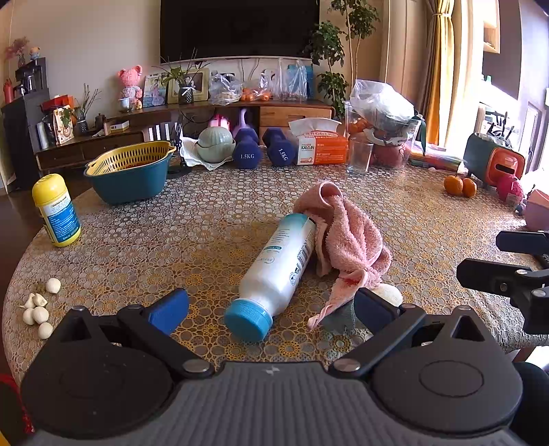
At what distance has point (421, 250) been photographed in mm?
337

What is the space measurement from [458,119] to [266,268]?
1907 millimetres

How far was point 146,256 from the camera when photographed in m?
0.312

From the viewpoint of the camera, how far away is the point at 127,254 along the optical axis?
0.314 m

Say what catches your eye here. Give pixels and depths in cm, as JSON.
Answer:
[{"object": "tissue box", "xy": [321, 146], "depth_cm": 56.7}, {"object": "teal bowl", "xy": [129, 170], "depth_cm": 36.8}, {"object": "white bottle", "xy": [280, 262], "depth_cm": 24.1}, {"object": "crumpled pink towel", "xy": [347, 237], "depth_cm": 26.0}, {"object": "yellow-capped bottle", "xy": [57, 211], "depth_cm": 28.3}]

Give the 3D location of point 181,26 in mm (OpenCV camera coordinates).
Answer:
(-673, -1501, 1384)

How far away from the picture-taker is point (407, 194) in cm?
49.1

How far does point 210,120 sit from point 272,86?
52.0 centimetres

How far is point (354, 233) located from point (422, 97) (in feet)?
5.508

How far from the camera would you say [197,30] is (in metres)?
1.418

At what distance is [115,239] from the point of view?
0.340m

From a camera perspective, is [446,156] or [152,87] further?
[152,87]

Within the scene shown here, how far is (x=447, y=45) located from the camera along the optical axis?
3.461ft

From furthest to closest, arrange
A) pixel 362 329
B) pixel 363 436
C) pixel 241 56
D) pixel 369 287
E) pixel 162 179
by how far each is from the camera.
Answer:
pixel 241 56
pixel 162 179
pixel 362 329
pixel 369 287
pixel 363 436

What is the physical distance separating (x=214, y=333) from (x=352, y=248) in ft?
0.533

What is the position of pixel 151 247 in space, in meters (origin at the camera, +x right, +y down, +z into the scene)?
(-0.167, 0.027, 0.328)

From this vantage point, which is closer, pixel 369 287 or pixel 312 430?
pixel 312 430

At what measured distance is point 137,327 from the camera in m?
0.075
